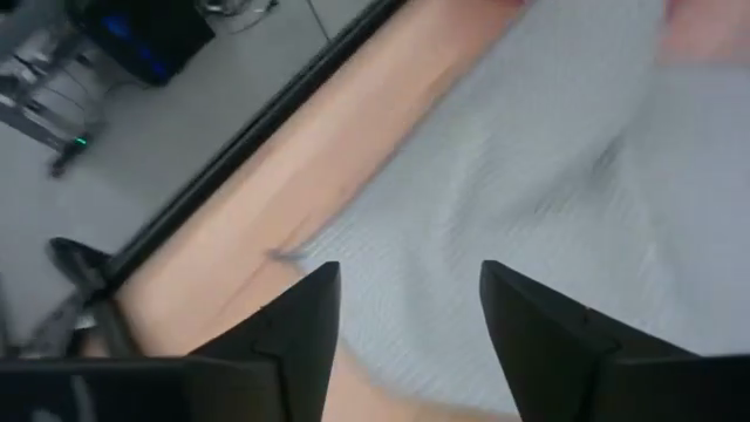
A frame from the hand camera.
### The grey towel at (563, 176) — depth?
Approximately 11.5 in.

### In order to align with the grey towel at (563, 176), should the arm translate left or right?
For the grey towel at (563, 176), it's right.

